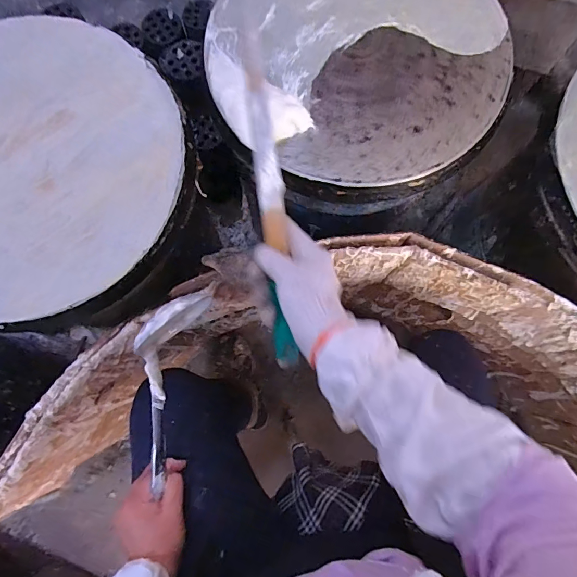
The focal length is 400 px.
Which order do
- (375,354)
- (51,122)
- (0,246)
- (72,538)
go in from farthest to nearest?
(72,538) → (51,122) → (0,246) → (375,354)

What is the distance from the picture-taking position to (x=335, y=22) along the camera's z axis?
0.52m

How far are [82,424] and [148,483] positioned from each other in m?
0.22

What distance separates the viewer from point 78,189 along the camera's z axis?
1.584ft

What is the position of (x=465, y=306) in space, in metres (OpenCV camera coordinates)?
(0.296, 0.030, 0.674)

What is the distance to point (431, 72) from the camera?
0.50 metres

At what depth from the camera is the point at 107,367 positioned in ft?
1.86

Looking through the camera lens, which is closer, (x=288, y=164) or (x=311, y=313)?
(x=311, y=313)

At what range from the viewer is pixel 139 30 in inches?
43.19

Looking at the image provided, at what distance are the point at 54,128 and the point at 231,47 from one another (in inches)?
9.73

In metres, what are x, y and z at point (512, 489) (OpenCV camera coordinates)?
(0.155, 0.139, 0.280)

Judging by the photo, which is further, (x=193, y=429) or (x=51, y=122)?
(x=193, y=429)

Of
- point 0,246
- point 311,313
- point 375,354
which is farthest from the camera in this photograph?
point 0,246

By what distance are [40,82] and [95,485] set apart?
98.9 centimetres

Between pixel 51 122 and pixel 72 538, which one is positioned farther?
pixel 72 538

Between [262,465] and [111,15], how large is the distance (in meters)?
1.62

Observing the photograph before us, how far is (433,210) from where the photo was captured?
1.23m

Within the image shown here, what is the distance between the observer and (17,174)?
19.01 inches

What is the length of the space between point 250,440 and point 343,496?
1.765ft

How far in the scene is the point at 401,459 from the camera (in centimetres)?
33.1

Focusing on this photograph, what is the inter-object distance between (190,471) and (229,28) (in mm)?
581

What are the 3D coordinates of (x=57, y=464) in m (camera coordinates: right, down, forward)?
(-0.347, 0.264, 0.604)

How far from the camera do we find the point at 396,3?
1.728ft
